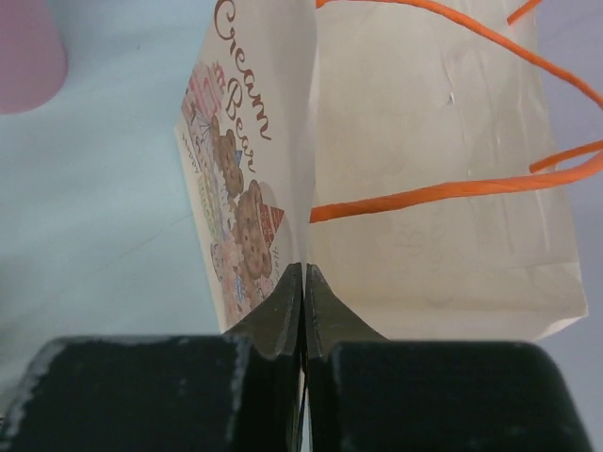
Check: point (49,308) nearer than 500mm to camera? yes
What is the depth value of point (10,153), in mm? 308mm
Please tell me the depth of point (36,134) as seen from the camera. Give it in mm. 317mm
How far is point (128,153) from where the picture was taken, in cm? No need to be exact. 34cm
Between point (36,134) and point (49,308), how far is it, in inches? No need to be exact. 6in
